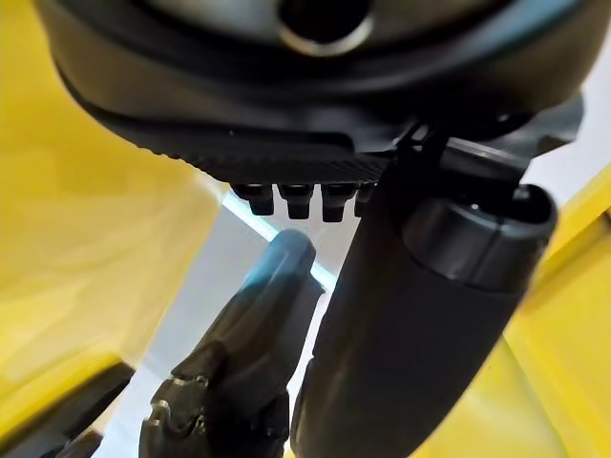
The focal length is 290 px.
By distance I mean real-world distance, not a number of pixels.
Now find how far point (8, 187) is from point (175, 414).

The real-world distance between point (175, 414) and point (8, 187) is approximately 15.1 centimetres.

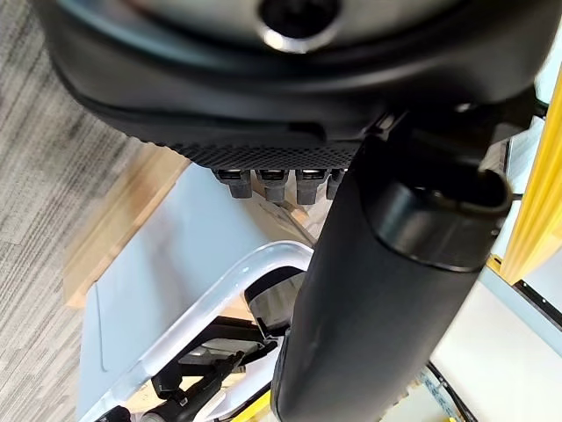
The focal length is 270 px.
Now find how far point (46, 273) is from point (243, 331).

The real-world distance between point (243, 331) and point (46, 273) is approximately 60.1 centimetres.

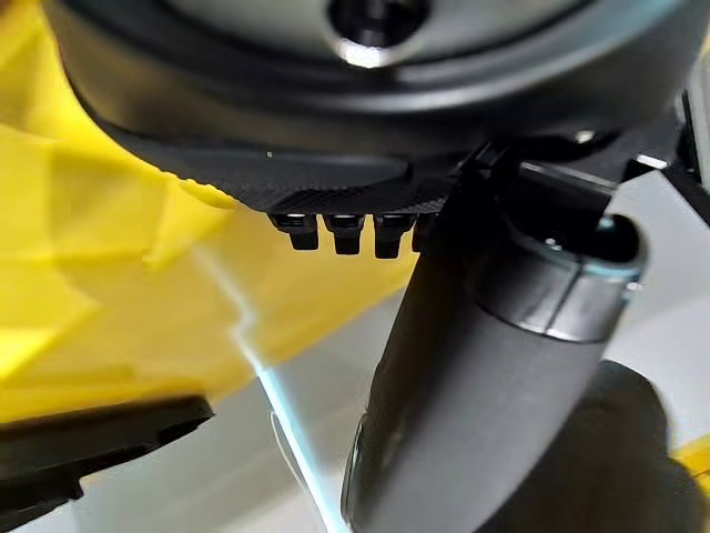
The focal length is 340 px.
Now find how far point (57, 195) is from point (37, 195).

The real-world distance between point (37, 195) and point (57, 195) is approximately 0.8 centimetres.

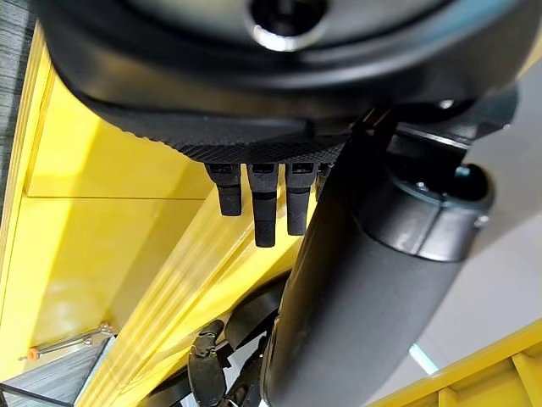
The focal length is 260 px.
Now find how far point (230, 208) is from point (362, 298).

The real-world distance between point (362, 298) and point (230, 208) is approximately 11.2 centimetres.

